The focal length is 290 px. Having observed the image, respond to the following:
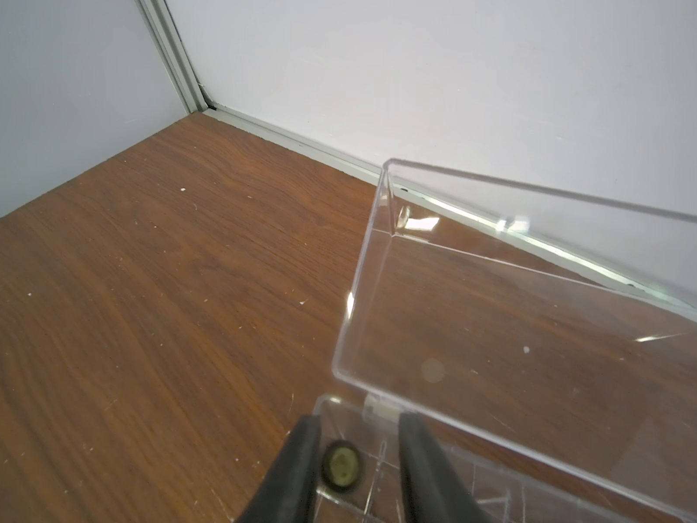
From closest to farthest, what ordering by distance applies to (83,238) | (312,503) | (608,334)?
1. (312,503)
2. (608,334)
3. (83,238)

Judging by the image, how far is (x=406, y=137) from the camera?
34.7 centimetres

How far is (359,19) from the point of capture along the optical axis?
0.965ft

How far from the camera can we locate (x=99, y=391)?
0.779 ft

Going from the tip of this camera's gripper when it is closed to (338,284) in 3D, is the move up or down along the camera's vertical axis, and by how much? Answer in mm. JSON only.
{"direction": "up", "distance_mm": 29}

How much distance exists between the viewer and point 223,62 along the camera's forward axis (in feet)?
1.488

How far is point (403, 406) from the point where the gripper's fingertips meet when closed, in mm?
142

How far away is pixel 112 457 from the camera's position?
0.682ft

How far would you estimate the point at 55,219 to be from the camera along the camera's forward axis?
14.66 inches

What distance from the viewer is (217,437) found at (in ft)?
0.700

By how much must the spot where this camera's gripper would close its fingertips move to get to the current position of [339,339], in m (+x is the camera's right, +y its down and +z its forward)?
(-0.007, 0.012, 0.156)

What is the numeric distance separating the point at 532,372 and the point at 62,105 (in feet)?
2.072

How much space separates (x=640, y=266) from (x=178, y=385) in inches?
16.91

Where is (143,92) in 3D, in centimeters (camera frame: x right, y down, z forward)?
(-32.9, -25.4, 46.3)

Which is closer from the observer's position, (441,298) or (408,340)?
(408,340)

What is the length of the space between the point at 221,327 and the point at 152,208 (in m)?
0.214

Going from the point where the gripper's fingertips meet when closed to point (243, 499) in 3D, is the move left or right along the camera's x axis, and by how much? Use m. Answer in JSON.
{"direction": "left", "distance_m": 0.069}

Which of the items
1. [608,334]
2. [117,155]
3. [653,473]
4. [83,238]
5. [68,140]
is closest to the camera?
[653,473]

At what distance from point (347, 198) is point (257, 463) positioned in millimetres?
278

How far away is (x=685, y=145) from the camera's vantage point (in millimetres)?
213

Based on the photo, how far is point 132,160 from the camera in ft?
1.492

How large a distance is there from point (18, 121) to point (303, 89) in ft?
1.214

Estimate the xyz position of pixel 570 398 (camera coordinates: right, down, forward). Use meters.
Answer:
(0.165, 0.095, 0.219)

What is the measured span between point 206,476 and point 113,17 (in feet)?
1.800

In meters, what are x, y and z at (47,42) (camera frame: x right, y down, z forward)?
(-0.381, -0.257, 0.364)

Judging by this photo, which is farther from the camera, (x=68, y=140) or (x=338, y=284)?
(x=68, y=140)

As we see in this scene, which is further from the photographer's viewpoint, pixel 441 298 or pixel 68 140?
pixel 68 140
